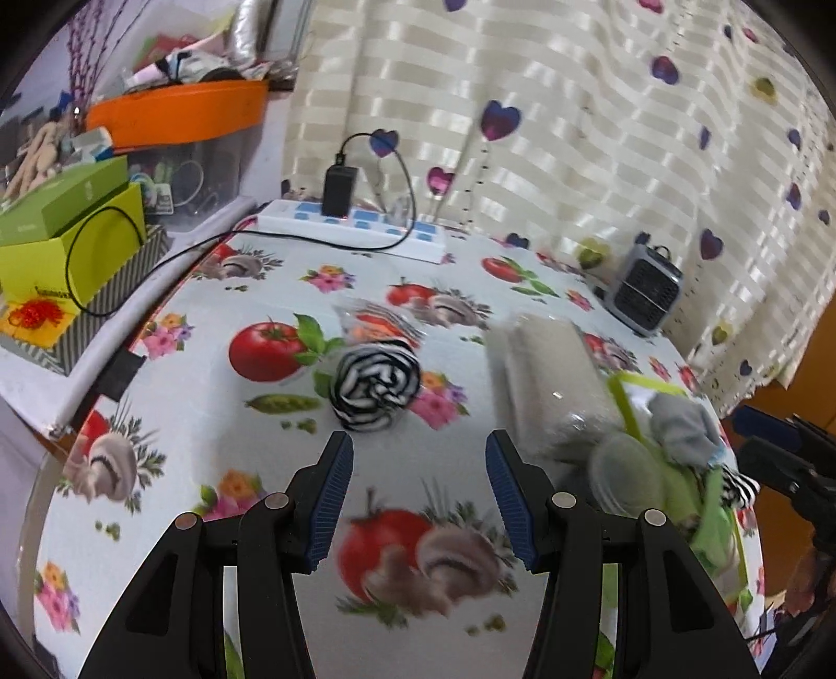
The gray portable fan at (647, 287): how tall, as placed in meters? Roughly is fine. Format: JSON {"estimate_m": 0.13}
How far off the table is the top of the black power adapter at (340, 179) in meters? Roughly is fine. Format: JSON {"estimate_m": 0.09}
